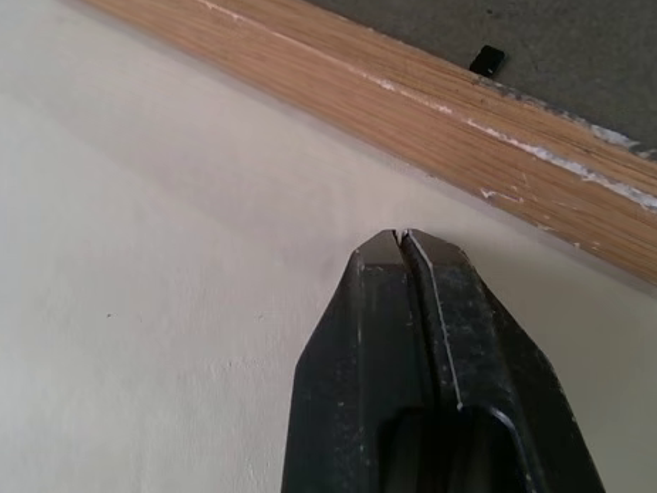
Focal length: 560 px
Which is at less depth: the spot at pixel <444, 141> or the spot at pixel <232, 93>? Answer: the spot at pixel <444, 141>
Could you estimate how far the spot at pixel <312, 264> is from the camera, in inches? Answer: The camera is 4.3in from the spot at pixel <312, 264>.
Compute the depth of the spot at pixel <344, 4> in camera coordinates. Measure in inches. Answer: I'd say 4.3in.
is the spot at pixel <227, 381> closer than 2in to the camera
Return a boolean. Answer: False
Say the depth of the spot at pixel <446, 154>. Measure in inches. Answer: The camera is 4.0in from the spot at pixel <446, 154>.
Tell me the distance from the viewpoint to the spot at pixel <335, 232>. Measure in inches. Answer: I'd estimate 4.4in.
